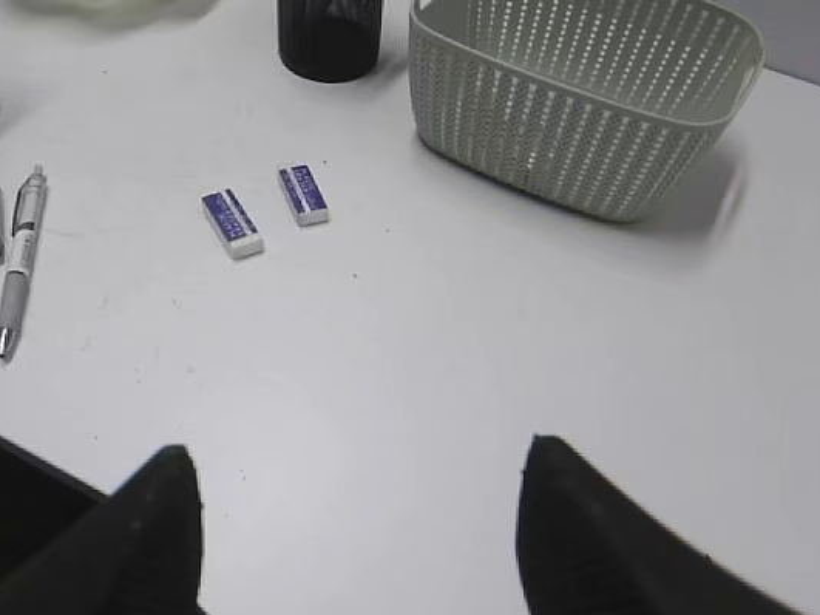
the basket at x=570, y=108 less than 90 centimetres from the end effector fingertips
yep
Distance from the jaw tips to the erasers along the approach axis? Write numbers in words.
thirty-four centimetres
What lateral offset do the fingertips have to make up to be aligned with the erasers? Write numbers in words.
left by seven centimetres
